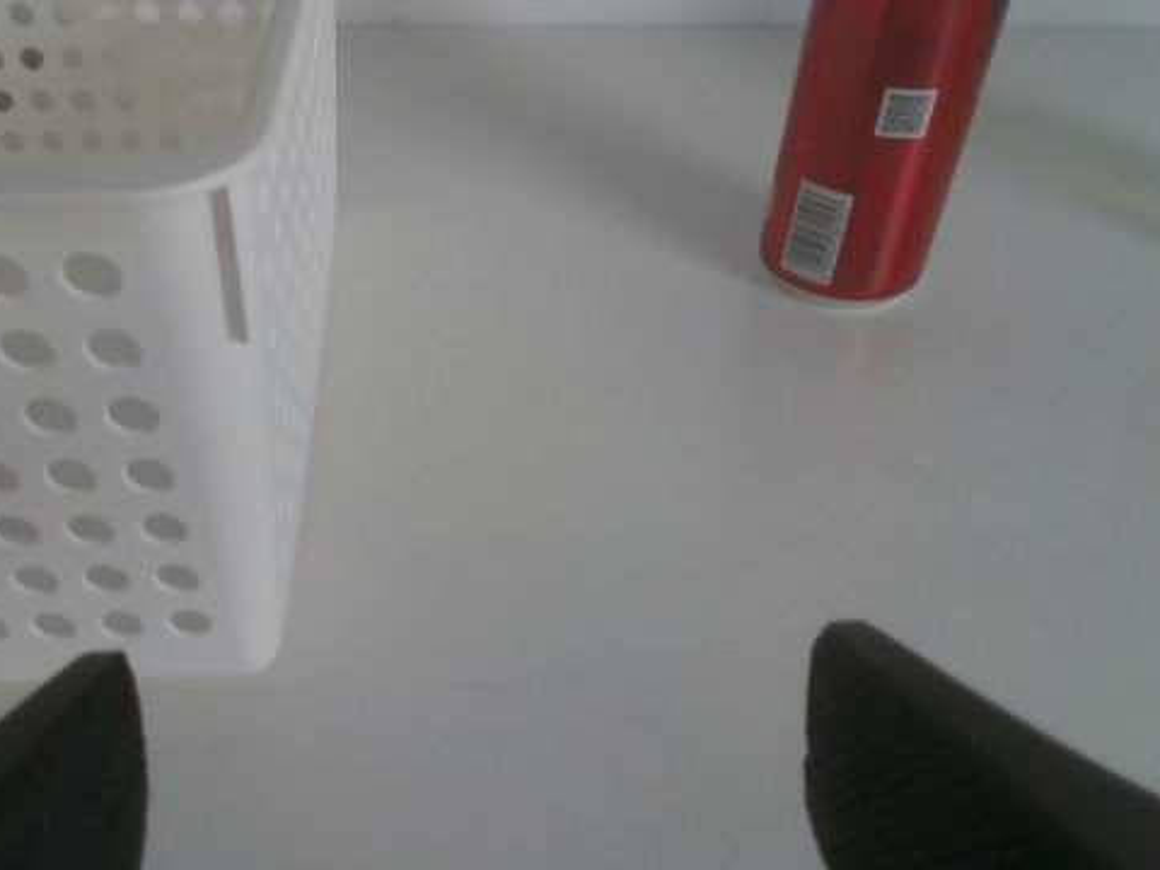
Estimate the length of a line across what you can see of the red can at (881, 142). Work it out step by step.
True size ≈ 5.3 cm
Edges: (785, 121), (957, 159)
Apparent size = √((957 - 785)² + (159 - 121)²) = 176 px
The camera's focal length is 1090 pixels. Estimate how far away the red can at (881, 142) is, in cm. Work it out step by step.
Distance from the camera = focal length × true size / apparent size = 1090 × 5.3 / 176 = 32.8 cm
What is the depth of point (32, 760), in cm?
9.0
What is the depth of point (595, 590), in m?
0.282
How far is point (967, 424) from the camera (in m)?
0.335
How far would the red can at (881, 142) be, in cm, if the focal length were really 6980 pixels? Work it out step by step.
Distance from the camera = focal length × true size / apparent size = 6980 × 5.3 / 176 = 210.2 cm
